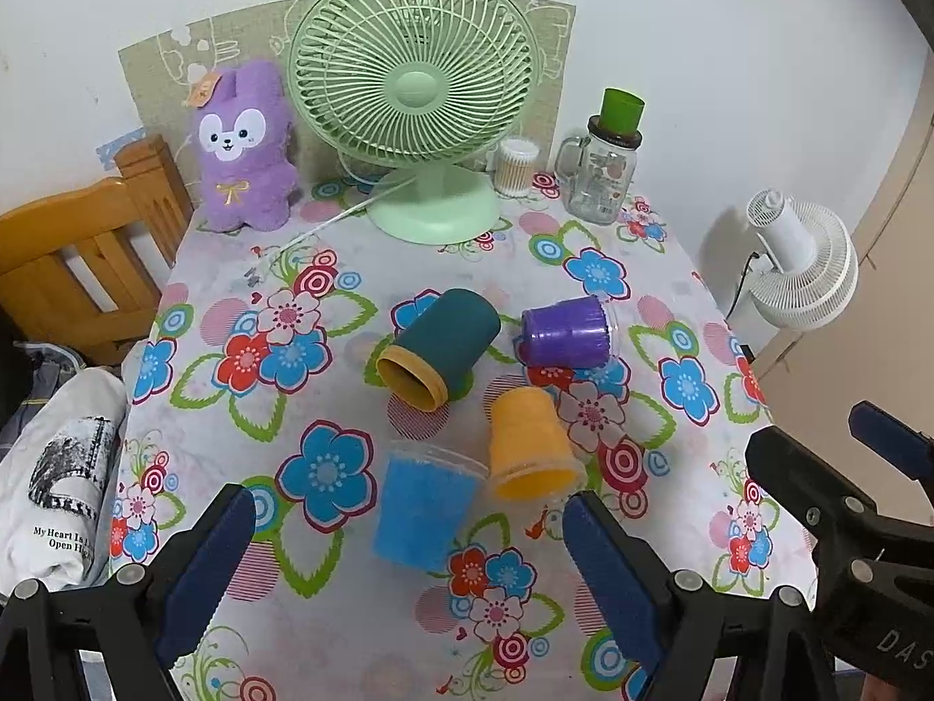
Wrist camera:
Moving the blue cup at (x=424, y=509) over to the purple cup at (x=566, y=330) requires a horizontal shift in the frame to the right.
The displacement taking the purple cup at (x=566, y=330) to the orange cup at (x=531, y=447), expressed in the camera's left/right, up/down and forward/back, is 5 cm left, 9 cm down and 7 cm back.
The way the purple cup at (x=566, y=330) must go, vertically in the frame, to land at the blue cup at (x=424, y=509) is down.
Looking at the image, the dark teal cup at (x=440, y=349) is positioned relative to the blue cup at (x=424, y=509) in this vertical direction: up.
